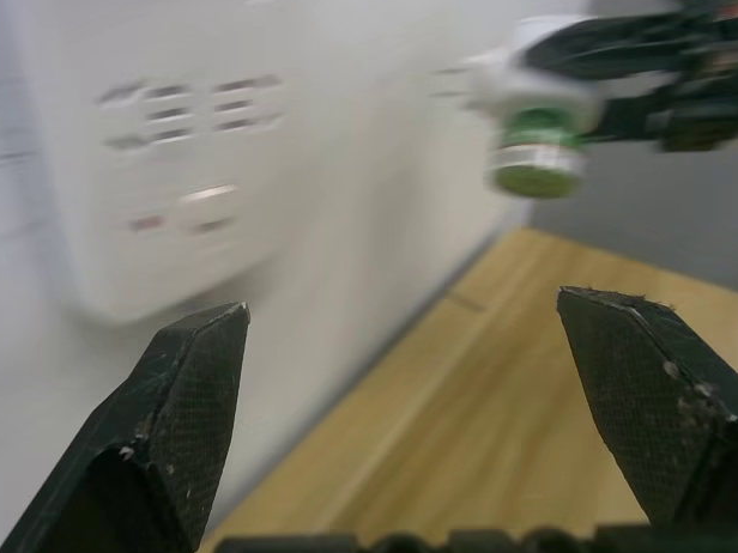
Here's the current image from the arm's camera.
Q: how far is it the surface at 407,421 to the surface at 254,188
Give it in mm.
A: 246 mm.
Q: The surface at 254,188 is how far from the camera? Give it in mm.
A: 180 mm.
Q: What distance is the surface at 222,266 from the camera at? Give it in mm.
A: 182 mm.
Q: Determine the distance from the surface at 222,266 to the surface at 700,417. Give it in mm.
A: 158 mm.
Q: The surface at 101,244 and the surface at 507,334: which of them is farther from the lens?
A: The surface at 507,334.
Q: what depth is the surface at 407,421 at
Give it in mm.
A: 364 mm.
